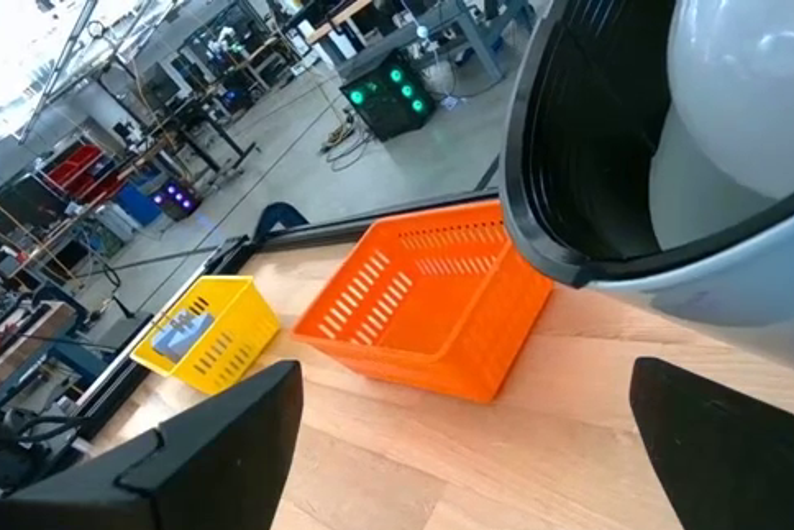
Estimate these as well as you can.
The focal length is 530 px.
Compared with the jaws, the orange tray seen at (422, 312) is off to the left.
Measured along the approach axis, the fingertips are short of the orange tray by 25.3 cm.
